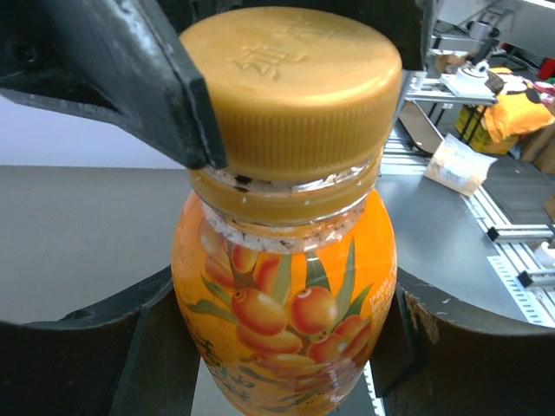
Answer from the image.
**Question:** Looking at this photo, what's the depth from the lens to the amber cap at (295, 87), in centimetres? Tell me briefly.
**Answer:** 5.0 centimeters, roughly.

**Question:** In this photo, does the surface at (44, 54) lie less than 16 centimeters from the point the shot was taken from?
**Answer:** yes

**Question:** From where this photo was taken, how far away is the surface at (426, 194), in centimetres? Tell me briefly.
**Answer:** About 87.6 centimeters from the camera.

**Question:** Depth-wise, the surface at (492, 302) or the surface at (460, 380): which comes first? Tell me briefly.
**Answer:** Going with the surface at (460, 380).

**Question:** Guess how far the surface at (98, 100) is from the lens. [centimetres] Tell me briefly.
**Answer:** Around 6.4 centimeters.

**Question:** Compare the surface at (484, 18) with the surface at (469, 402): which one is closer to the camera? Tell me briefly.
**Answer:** The surface at (469, 402) is closest.

